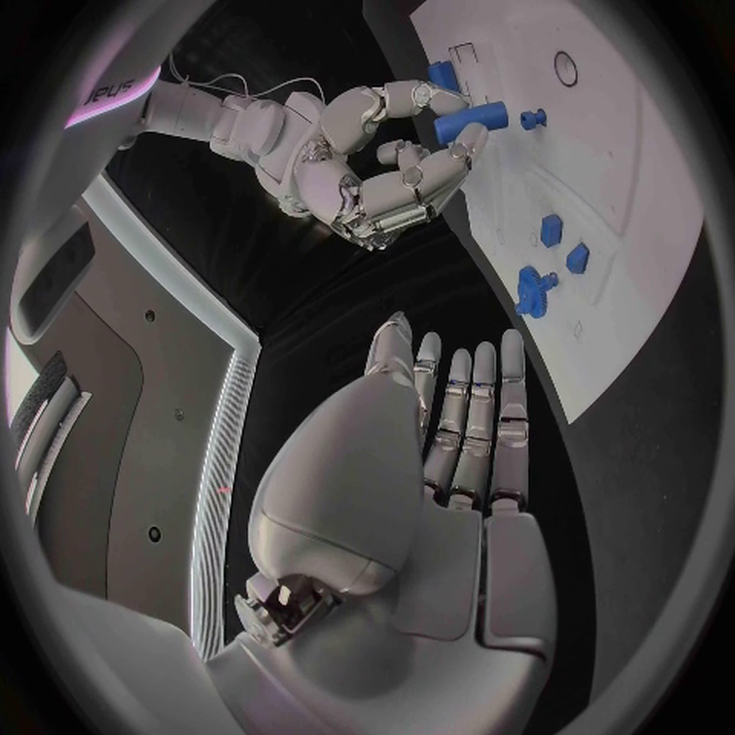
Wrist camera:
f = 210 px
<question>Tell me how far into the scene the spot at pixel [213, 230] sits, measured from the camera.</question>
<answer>81.9 cm</answer>
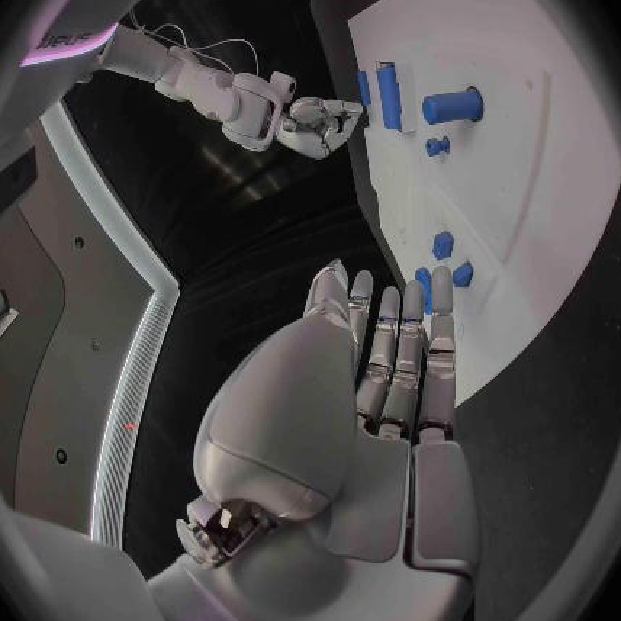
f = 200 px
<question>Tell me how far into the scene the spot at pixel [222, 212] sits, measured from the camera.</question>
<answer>98.6 cm</answer>
